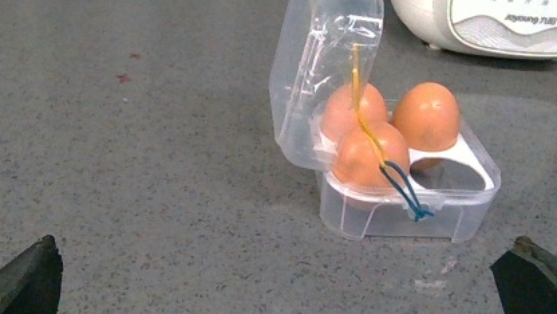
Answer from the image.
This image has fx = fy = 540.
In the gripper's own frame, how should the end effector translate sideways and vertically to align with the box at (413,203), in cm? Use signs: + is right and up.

8.9, -10.0

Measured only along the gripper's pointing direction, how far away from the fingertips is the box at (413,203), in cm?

15.3

